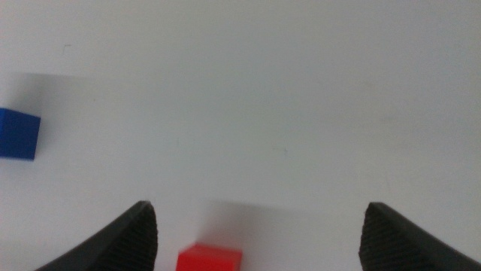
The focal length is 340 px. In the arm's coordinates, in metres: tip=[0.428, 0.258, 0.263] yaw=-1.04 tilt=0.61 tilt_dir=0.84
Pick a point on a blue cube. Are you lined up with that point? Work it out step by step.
Blue cube: at (19, 123)
Where the gripper would land if lowered straight down: (295, 217)
Error right in the image ≈ -0.287 m
Error up in the image ≈ 0.094 m
Image right, in the arm's axes = (cos(yaw), sin(yaw)) = (cos(-1.04), sin(-1.04)) = (0.506, -0.862)
Image up, in the arm's axes = (-sin(yaw), cos(yaw)) = (0.862, 0.506)
Move = error right * image right + error up * image up = -0.287 * (0.506, -0.862) + 0.094 * (0.862, 0.506) = (-0.064, 0.295) m
Target = tip + move = (0.428, 0.258) + (-0.064, 0.295) = (0.364, 0.553) m
Length of the move = sqrt((-0.064)^2 + 0.295^2) = 0.302 m
Lined up (within 0.02 m)? 0.302 >= 0.02, so no
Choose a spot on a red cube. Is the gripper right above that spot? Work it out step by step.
Red cube: at (203, 258)
Where the gripper would land if lowered straight down: (295, 217)
Error right in the image ≈ -0.080 m
Error up in the image ≈ -0.037 m
Image right, in the arm's axes = (cos(yaw), sin(yaw)) = (cos(-1.04), sin(-1.04)) = (0.506, -0.862)
Image up, in the arm's axes = (-sin(yaw), cos(yaw)) = (0.862, 0.506)
Move = error right * image right + error up * image up = -0.080 * (0.506, -0.862) + (-0.037) * (0.862, 0.506) = (-0.072, 0.050) m
Target = tip + move = (0.428, 0.258) + (-0.072, 0.050) = (0.356, 0.308) m
Length of the move = sqrt((-0.072)^2 + 0.050^2) = 0.088 m
Lined up (within 0.02 m)? 0.088 >= 0.02, so no
